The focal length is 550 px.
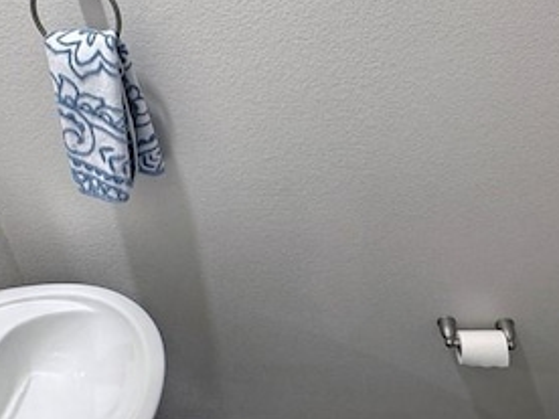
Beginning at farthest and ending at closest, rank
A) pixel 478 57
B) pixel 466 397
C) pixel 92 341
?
1. pixel 466 397
2. pixel 92 341
3. pixel 478 57

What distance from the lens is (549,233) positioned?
3.58ft

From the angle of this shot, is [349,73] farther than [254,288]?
No

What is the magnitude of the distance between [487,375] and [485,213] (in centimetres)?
55

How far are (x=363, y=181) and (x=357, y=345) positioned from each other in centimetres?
50

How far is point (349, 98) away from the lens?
3.15 ft

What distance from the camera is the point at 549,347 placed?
1305 millimetres

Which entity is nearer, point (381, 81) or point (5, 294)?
point (381, 81)

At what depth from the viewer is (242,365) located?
1.47 m

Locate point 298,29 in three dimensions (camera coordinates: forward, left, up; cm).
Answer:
(89, -4, 30)

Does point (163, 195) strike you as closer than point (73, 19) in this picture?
No

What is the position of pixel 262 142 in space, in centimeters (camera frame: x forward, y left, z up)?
(104, 3, 13)

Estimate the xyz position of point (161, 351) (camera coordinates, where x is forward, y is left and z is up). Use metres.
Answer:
(1.00, 0.20, -0.25)

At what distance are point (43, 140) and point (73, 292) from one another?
0.30m

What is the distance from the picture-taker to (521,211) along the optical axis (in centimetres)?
107

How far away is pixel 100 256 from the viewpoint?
50.6 inches

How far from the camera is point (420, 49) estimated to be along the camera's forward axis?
89 cm

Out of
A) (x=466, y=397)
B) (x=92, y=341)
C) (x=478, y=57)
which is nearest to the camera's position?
(x=478, y=57)

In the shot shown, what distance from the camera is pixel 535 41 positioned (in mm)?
852

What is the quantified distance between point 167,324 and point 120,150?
23.9 inches

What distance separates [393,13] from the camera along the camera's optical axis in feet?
2.80

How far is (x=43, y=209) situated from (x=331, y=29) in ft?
2.40

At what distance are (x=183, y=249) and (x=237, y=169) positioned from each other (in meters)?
0.26
